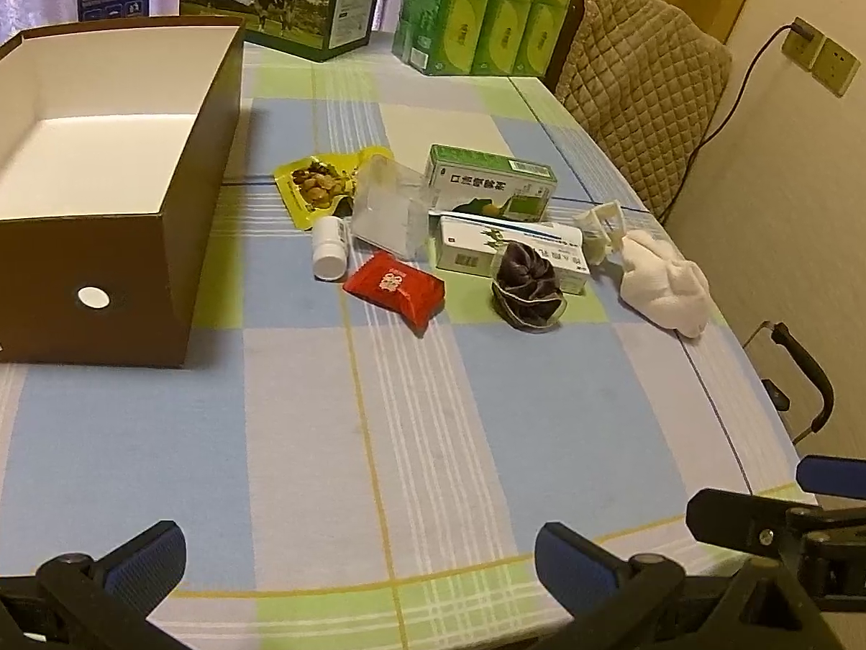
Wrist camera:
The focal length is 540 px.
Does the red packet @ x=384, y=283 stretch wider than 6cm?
no
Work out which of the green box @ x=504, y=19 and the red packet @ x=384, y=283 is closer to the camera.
the red packet
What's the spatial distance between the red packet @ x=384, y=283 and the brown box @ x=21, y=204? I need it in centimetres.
33.2cm
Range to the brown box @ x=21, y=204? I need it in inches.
15.1in
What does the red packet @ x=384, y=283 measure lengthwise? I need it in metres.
0.063m
